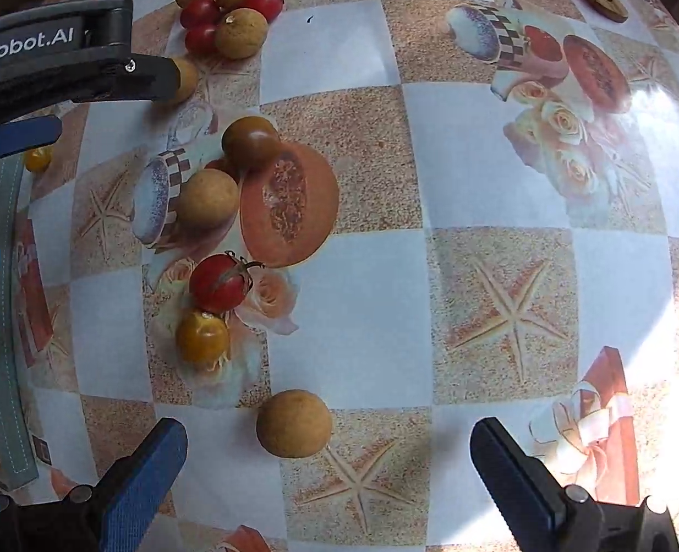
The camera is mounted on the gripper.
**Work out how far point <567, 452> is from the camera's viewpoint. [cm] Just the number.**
10.4

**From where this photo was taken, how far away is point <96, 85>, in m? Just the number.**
0.076

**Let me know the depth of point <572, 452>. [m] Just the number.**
0.103

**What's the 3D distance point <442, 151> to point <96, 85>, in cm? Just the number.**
12.7

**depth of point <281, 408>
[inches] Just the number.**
4.2

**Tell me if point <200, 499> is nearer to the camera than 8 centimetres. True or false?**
false

